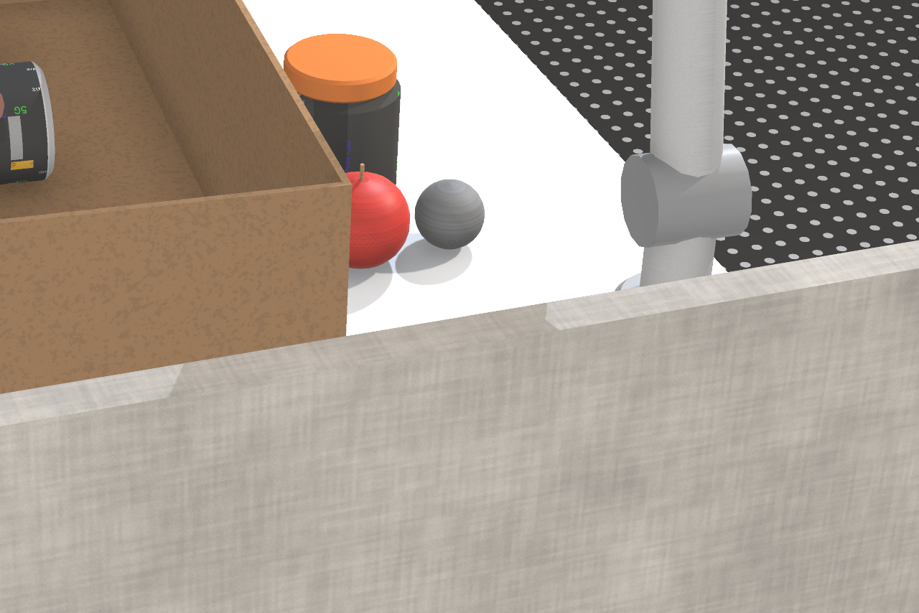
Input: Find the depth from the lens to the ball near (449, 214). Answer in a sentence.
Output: It's about 1.52 m away.
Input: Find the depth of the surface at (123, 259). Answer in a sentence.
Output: It's about 1.24 m away.
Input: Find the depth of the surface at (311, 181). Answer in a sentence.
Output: It's about 1.32 m away.
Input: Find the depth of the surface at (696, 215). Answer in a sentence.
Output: It's about 1.39 m away.
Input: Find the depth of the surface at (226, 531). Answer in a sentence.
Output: It's about 0.96 m away.
